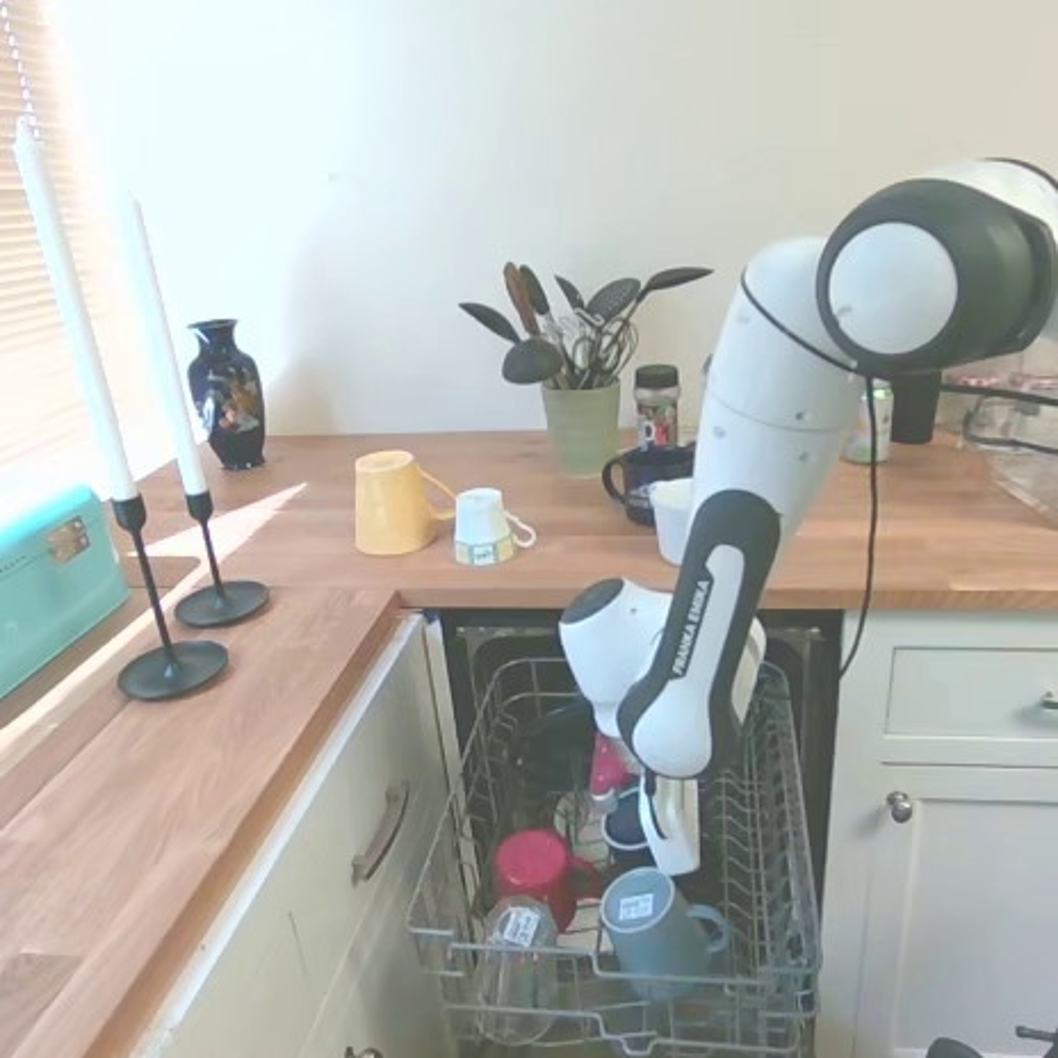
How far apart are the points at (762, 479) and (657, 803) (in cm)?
33.3
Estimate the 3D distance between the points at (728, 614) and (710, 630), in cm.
1.9
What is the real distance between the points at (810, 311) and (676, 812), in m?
0.455
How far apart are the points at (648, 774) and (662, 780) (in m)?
0.020
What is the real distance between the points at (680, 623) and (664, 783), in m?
0.223
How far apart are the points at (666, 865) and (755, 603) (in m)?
0.298
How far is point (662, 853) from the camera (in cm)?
82.5
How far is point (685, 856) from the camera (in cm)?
82.2
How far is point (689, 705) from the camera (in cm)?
70.6
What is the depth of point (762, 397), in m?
0.635
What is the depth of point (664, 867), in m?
0.829
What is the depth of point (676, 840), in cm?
81.8
